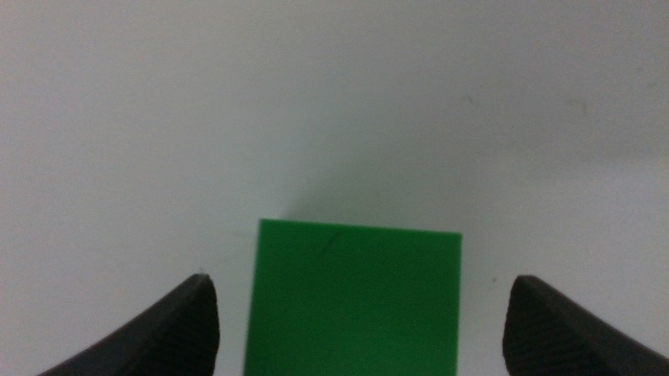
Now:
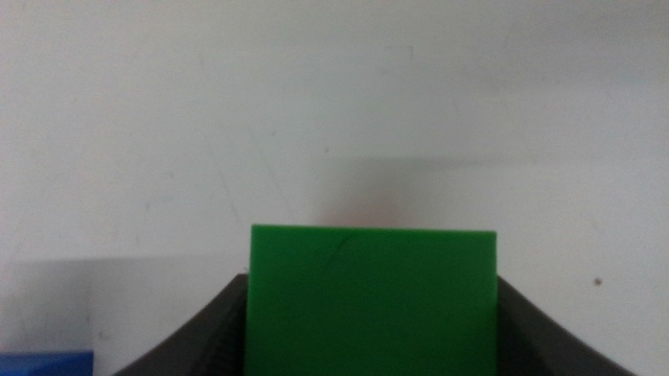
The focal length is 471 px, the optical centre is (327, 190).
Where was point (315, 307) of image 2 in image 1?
moved
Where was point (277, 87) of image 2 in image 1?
out of view
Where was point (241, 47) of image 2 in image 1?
out of view
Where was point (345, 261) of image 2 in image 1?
moved
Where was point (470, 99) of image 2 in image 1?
out of view
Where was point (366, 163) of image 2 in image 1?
out of view
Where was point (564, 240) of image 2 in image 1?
out of view
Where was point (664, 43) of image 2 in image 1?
out of view
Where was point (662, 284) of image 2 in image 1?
out of view
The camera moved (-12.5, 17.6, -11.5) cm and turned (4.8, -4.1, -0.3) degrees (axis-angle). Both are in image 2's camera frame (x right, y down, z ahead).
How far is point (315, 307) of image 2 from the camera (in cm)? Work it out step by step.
Same point in image 1: it moved, so can't triangulate
Depth ~ 9.9 cm
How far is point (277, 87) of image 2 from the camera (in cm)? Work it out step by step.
Same point in image 1: out of view, so can't triangulate
Depth ~ 25.3 cm
